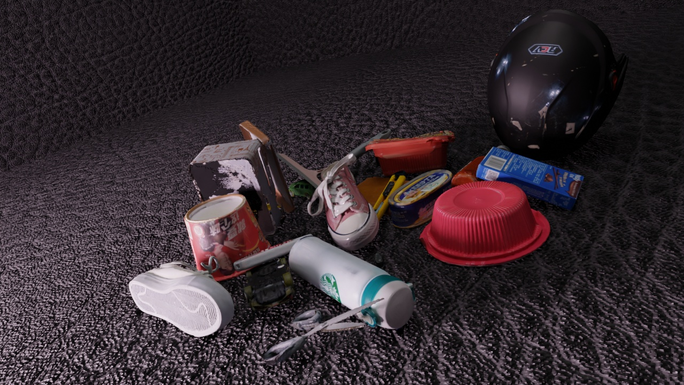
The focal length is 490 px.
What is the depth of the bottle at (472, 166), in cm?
91.6
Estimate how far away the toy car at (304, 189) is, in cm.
108.1
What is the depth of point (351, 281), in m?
0.631
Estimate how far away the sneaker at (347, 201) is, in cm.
86.9
